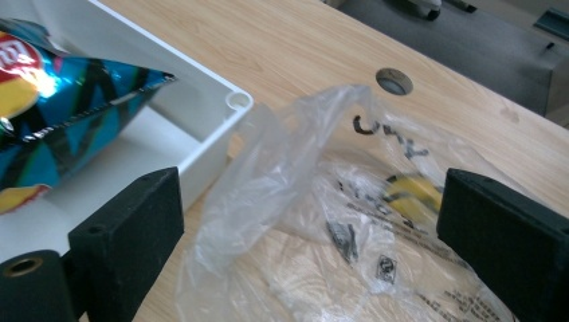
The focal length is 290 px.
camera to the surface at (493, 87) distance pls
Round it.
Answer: about 56 inches
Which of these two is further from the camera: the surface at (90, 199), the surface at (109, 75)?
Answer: the surface at (90, 199)
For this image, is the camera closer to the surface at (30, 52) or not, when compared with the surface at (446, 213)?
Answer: no
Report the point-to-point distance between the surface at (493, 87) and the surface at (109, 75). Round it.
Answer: about 67 inches
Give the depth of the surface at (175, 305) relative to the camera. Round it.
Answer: about 8 inches
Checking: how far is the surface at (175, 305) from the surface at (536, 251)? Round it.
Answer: about 8 inches
